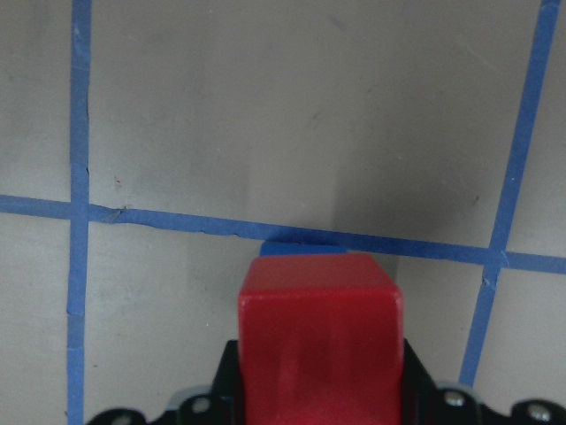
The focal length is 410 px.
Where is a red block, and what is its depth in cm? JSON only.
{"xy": [321, 316], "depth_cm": 12.9}
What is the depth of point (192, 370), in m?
0.251
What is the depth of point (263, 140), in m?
0.223
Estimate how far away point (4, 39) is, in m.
0.211
